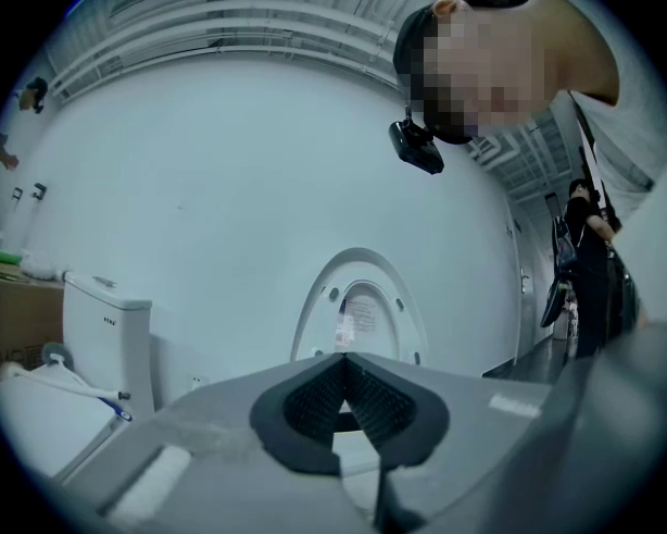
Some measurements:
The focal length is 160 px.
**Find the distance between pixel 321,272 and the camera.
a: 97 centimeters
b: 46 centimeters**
b

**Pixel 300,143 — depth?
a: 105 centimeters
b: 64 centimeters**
b

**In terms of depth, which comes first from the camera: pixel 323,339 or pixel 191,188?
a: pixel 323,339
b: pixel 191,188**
a

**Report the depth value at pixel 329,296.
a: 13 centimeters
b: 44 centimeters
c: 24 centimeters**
b

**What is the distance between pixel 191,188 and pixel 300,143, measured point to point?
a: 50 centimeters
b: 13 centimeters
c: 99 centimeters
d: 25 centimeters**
a

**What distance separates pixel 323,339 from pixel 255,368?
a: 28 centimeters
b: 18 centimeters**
a

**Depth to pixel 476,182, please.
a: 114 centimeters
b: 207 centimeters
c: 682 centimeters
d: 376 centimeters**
a

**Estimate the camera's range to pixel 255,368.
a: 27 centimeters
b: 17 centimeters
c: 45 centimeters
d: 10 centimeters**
c

